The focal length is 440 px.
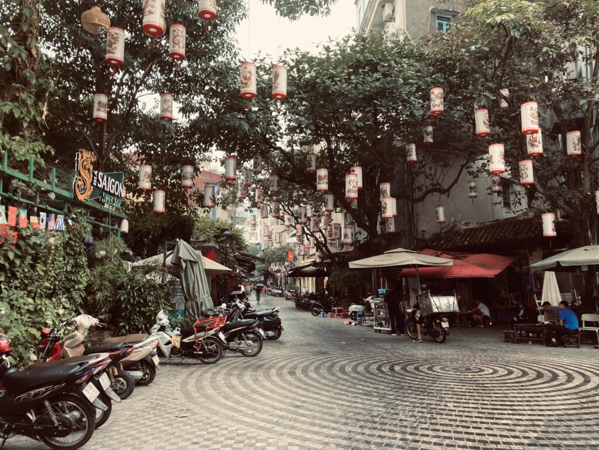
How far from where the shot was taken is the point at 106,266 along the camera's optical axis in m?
9.04

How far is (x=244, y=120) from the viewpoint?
43.9ft

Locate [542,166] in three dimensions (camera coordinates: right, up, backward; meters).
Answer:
(7.83, 1.89, -14.31)

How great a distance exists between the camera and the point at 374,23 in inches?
1073

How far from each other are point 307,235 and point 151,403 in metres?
19.9

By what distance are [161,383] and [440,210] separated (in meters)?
14.1

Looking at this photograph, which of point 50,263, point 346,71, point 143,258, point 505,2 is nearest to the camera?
point 50,263

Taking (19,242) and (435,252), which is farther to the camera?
(435,252)

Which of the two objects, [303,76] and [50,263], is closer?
[50,263]

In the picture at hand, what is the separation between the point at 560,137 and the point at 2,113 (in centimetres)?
1724

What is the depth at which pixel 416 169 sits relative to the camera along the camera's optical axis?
65.1ft

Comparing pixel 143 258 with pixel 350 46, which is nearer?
pixel 350 46

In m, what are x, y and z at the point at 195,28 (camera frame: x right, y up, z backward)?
(-2.85, 5.39, -12.21)

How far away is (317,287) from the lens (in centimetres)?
3809

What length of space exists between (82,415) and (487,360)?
25.7 ft

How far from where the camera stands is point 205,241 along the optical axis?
2595 centimetres

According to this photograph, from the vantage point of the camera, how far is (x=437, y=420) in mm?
5164

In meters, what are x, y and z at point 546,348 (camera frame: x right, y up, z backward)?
(6.13, -3.06, -11.05)

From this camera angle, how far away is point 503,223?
1700cm

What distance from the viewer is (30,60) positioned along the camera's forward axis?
26.1ft

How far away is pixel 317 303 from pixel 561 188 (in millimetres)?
13241

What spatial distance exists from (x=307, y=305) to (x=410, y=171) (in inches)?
435

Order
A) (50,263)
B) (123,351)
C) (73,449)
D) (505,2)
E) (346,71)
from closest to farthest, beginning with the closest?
(73,449), (123,351), (50,263), (505,2), (346,71)
